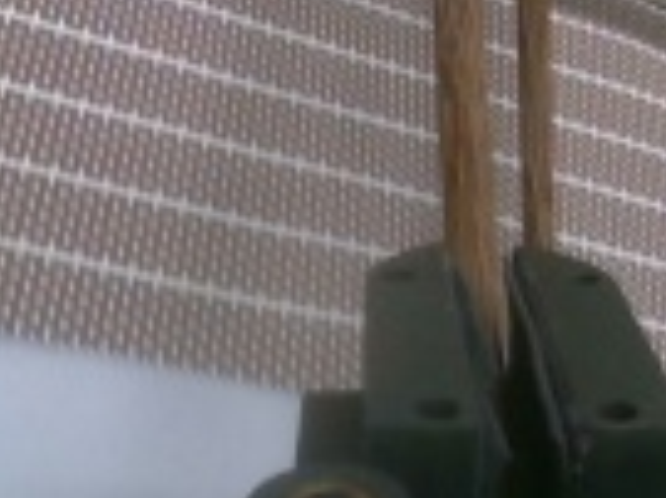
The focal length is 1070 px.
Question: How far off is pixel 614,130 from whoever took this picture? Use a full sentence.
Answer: The camera sees pixel 614,130 at a depth of 20.4 centimeters.

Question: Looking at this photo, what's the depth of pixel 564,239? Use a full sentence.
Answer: Along the camera's viewing axis, pixel 564,239 is 18.7 centimeters out.

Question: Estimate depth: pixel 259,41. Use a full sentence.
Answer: The range from the camera to pixel 259,41 is 18.2 centimeters.

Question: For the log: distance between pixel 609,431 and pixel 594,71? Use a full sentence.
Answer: Between pixel 609,431 and pixel 594,71, the distance is 14.8 centimeters.

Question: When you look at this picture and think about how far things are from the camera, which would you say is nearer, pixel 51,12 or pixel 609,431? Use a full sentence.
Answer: Comparing pixel 51,12 and pixel 609,431, the smaller distance from the camera belongs to pixel 609,431.

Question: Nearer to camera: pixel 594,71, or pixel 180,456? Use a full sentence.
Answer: Of pixel 180,456 and pixel 594,71, the one nearer the lens is pixel 180,456.

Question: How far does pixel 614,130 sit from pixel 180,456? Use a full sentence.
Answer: The distance from pixel 180,456 to pixel 614,130 is 10.8 centimeters.

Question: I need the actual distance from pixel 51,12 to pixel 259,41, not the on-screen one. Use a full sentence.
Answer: Taking depth into account, pixel 51,12 and pixel 259,41 are 3.4 centimeters apart.

